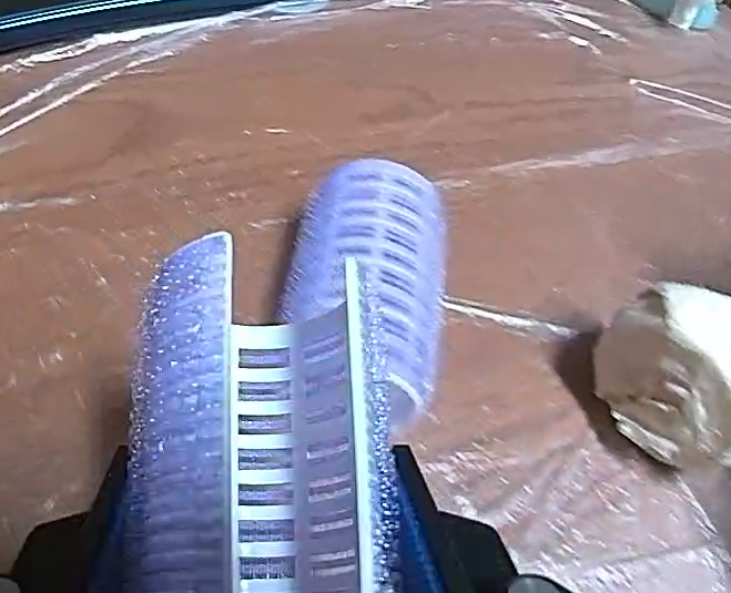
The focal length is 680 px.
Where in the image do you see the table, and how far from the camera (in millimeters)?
[68, 205], 208 millimeters

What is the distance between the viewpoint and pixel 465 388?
200mm

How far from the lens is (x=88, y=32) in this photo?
0.259m

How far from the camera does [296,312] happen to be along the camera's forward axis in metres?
0.168

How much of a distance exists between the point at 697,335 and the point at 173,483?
138 millimetres

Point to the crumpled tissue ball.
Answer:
(689, 377)

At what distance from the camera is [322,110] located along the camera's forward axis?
0.258 metres

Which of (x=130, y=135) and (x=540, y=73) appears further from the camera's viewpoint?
(x=540, y=73)

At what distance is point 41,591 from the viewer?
0.072 m

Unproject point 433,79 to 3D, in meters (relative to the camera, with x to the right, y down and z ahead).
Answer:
(0.031, -0.093, 0.284)

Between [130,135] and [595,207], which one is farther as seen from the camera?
[595,207]

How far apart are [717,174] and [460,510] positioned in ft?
0.715

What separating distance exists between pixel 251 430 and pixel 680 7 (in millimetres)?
400

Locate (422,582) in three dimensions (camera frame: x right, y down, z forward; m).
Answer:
(0.009, 0.039, 0.087)

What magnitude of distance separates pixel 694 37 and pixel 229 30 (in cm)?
29.6

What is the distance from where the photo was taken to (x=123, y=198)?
21.4cm

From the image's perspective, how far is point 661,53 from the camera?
1.154 ft

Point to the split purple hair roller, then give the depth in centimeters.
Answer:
(256, 471), 9.7 centimeters

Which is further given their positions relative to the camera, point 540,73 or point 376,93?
point 540,73

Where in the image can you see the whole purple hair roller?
(373,272)

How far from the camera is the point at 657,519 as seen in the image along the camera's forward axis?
18.7cm
